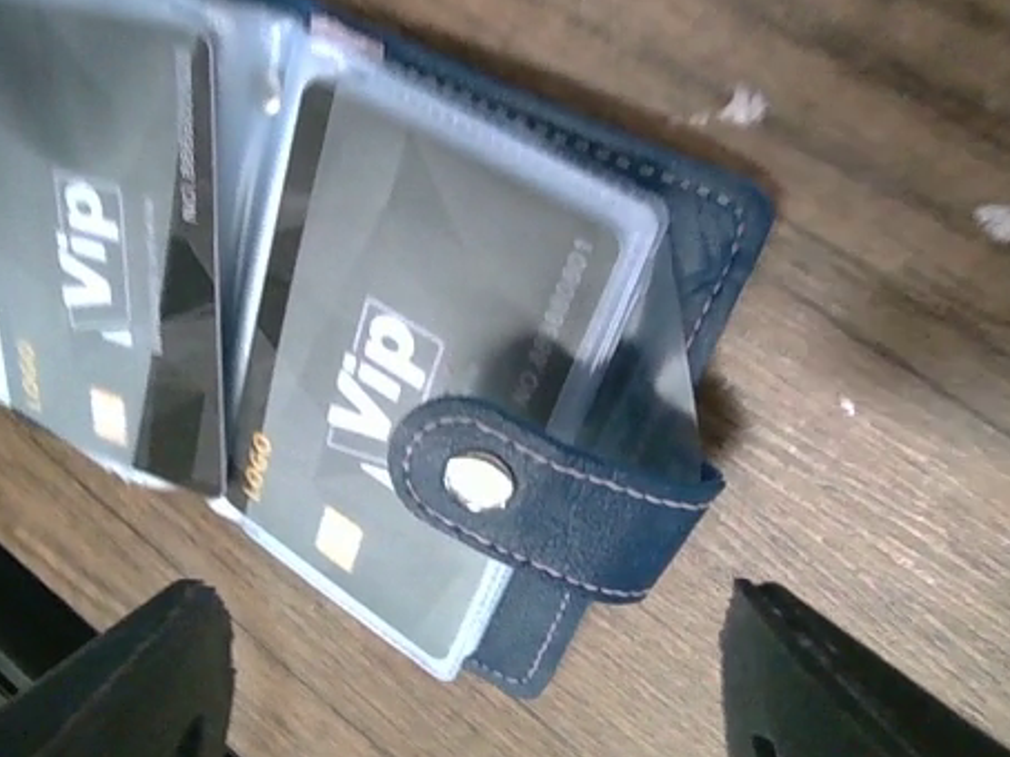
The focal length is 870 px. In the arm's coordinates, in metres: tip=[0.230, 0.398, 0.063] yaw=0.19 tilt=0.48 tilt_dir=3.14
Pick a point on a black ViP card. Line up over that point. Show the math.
Black ViP card: at (90, 103)
Where the gripper would land: (563, 521)
Error right in the picture ≈ -0.087 m
Error up in the picture ≈ 0.050 m
Picture right, in the arm's axes = (cos(yaw), sin(yaw)) = (cos(0.19), sin(0.19)) = (0.982, 0.189)
Picture up, in the arm's axes = (-sin(yaw), cos(yaw)) = (-0.189, 0.982)
Move = error right · picture right + error up · picture up = -0.087 · (0.982, 0.189) + 0.050 · (-0.189, 0.982) = (-0.095, 0.033) m
Goal = tip + move = (0.230, 0.398) + (-0.095, 0.033) = (0.135, 0.431) m
Length of the move = √((-0.095)² + 0.033²) = 0.101 m
Lined up to begin with (within 0.02 m)? 0.101 ≥ 0.02, so no
